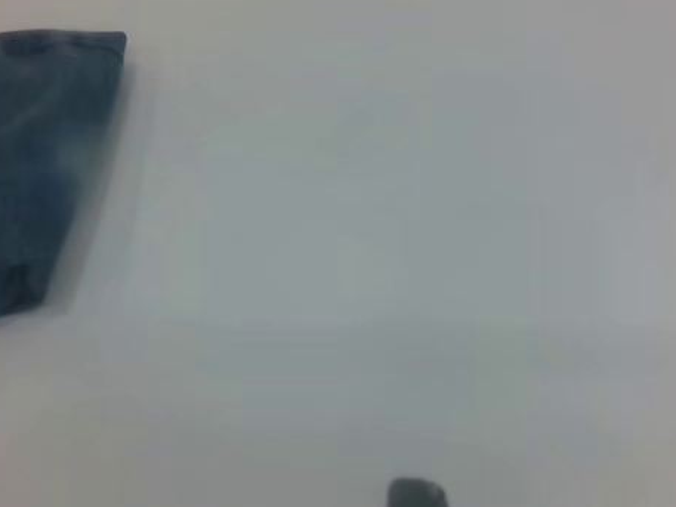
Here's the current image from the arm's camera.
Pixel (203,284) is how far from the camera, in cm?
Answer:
~48.4 centimeters.
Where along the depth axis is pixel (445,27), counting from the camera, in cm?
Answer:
~59.0 centimeters.
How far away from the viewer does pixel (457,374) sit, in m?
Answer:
~0.446 meters.
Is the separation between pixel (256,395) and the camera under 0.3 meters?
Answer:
No.
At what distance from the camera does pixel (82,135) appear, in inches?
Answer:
~21.1 inches.
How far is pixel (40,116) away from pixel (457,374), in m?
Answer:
~0.291 meters.
